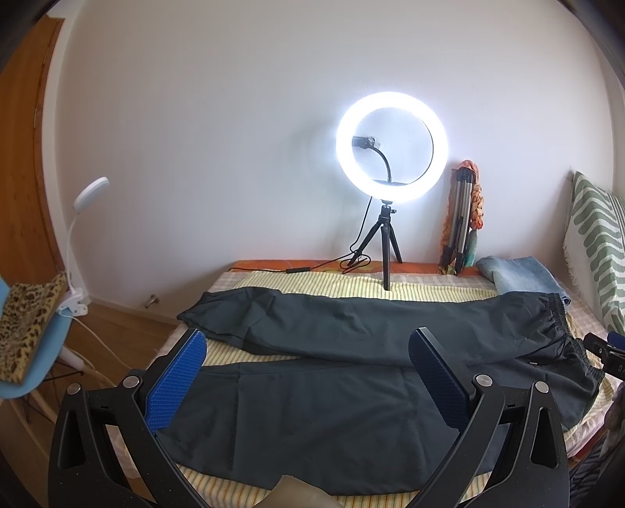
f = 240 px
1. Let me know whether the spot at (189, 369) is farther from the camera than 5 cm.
Yep.
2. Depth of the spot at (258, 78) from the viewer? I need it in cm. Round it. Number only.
51
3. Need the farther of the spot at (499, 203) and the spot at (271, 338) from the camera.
spot at (499, 203)
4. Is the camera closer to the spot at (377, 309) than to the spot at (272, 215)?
Yep.
